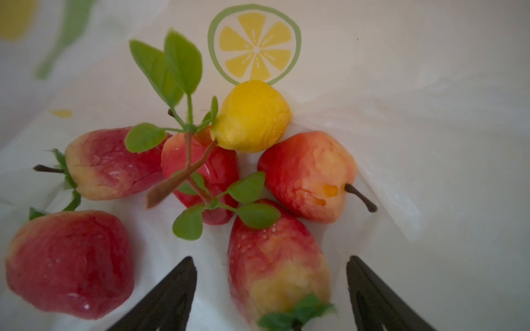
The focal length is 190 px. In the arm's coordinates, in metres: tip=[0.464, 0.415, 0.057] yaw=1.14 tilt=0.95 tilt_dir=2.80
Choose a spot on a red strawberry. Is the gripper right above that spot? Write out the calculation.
Red strawberry: pixel (278, 269)
Where the gripper would land: (269, 266)
Error right in the image ~ 0.005 m
Error up in the image ~ -0.002 m
Image right, in the arm's axes = (cos(yaw), sin(yaw)) = (cos(1.14), sin(1.14)) = (0.418, 0.909)
Image up, in the arm's axes = (-sin(yaw), cos(yaw)) = (-0.909, 0.418)
Move = error right * image right + error up * image up = 0.005 * (0.418, 0.909) + (-0.002) * (-0.909, 0.418) = (0.004, 0.004) m
New position = tip + move = (0.464, 0.415) + (0.004, 0.004) = (0.468, 0.419) m
Length of the move = sqrt(0.004**2 + 0.004**2) = 0.006 m
Lined up (within 0.02 m)? 0.006 < 0.02, so yes
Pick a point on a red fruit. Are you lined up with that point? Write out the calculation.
Red fruit: pixel (70, 267)
Where the gripper would land: (269, 266)
Error right in the image ~ -0.119 m
Error up in the image ~ 0.000 m
Image right, in the arm's axes = (cos(yaw), sin(yaw)) = (cos(1.14), sin(1.14)) = (0.418, 0.909)
Image up, in the arm's axes = (-sin(yaw), cos(yaw)) = (-0.909, 0.418)
Move = error right * image right + error up * image up = -0.119 * (0.418, 0.909) + 0.000 * (-0.909, 0.418) = (-0.050, -0.108) m
New position = tip + move = (0.464, 0.415) + (-0.050, -0.108) = (0.414, 0.307) m
Length of the move = sqrt((-0.050)**2 + (-0.108)**2) = 0.119 m
Lined up (within 0.02 m)? 0.119 >= 0.02, so no
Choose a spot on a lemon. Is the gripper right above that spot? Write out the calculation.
Lemon: pixel (249, 125)
Where the gripper would land: (269, 266)
Error right in the image ~ -0.011 m
Error up in the image ~ 0.076 m
Image right, in the arm's axes = (cos(yaw), sin(yaw)) = (cos(1.14), sin(1.14)) = (0.418, 0.909)
Image up, in the arm's axes = (-sin(yaw), cos(yaw)) = (-0.909, 0.418)
Move = error right * image right + error up * image up = -0.011 * (0.418, 0.909) + 0.076 * (-0.909, 0.418) = (-0.074, 0.022) m
New position = tip + move = (0.464, 0.415) + (-0.074, 0.022) = (0.390, 0.437) m
Length of the move = sqrt((-0.074)**2 + 0.022**2) = 0.077 m
Lined up (within 0.02 m)? 0.077 >= 0.02, so no
